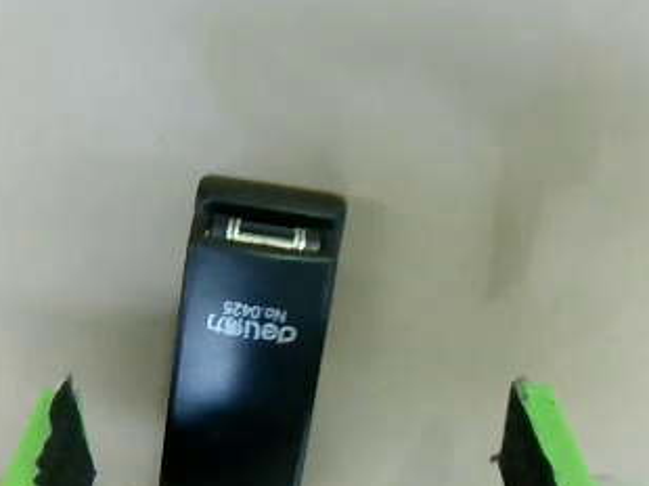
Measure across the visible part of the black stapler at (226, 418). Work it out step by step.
Physical span ~ 2.7 cm
Opposite edges: (168, 410), (309, 430)
Span in pixels = sqrt((309 - 168)**2 + (430 - 410)**2) = 142 px
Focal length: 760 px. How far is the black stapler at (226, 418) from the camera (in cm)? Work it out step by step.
Distance = focal length * physical span / span in pixels = 760 * 2.7 / 142 = 14.5 cm
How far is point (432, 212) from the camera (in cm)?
16.8
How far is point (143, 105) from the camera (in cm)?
16.3
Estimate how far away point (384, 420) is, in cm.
18.5
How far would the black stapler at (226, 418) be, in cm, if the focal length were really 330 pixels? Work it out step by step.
Distance = focal length * physical span / span in pixels = 330 * 2.7 / 142 = 6.3 cm
